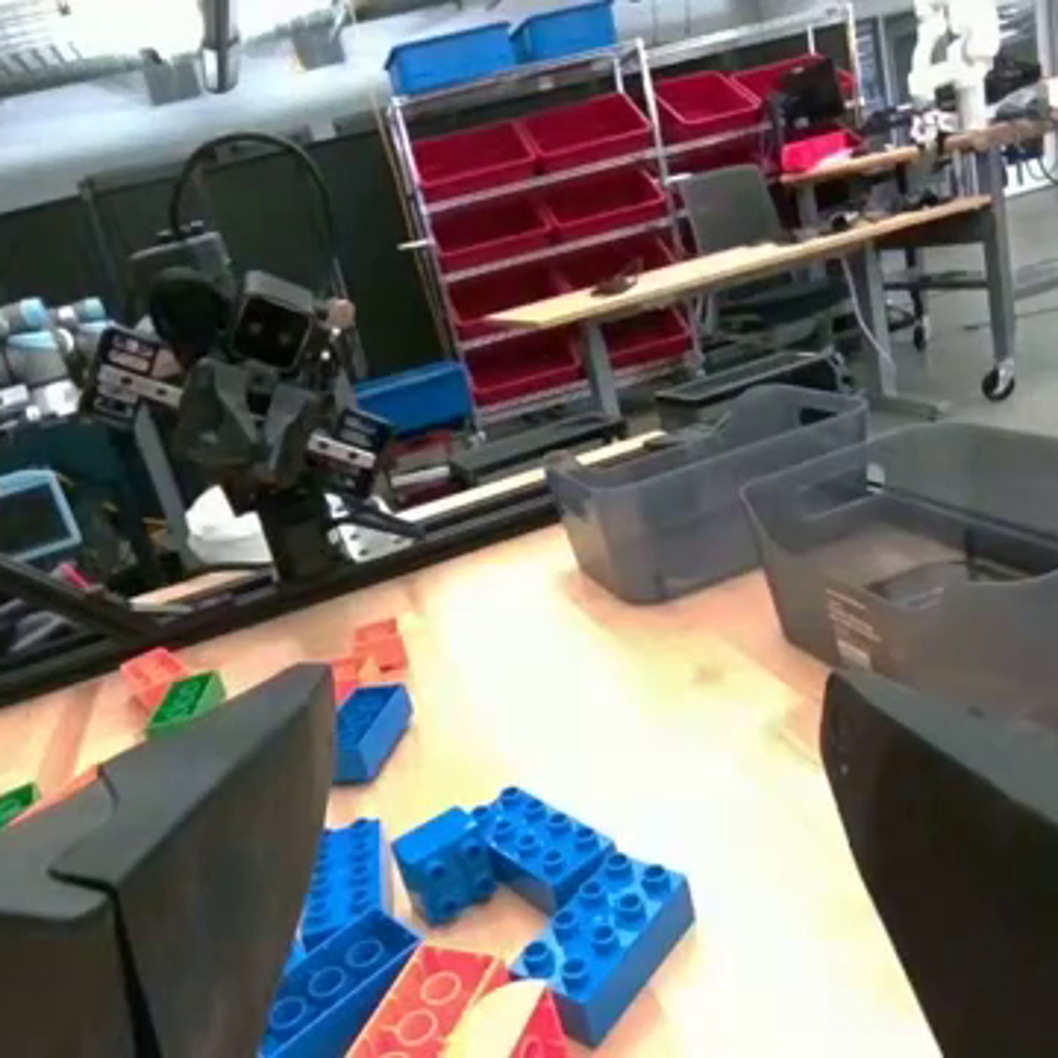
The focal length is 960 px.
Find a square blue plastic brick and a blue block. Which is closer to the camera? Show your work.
Square blue plastic brick: at (442, 853), depth ≈ 36.3 cm
Blue block: at (598, 953), depth ≈ 30.7 cm
Depths: 30.7 < 36.3
Closer to the camera: blue block
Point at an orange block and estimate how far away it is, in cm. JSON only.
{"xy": [448, 974], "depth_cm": 30.1}
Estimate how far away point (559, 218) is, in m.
4.278
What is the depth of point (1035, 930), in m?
0.072
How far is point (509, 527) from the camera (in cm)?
79.0
